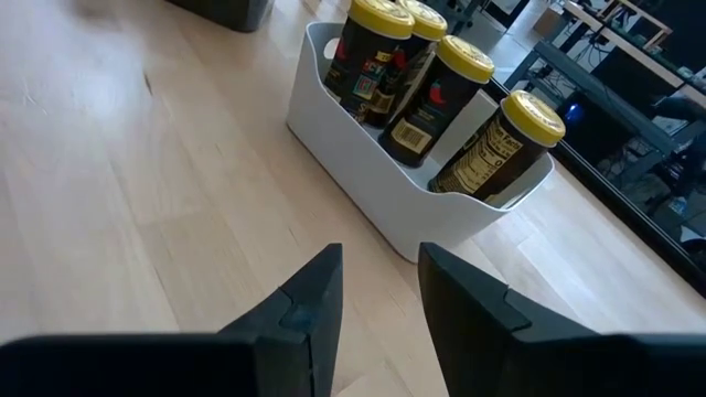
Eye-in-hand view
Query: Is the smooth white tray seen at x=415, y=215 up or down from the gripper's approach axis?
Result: To aim directly at the smooth white tray seen at x=415, y=215, the end effector must shift, in its own frame, down.
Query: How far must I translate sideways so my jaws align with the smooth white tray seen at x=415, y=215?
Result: The lateral offset of the smooth white tray from the gripper fingertips is 3.1 cm to the right.
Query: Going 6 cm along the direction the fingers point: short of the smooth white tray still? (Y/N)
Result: Y
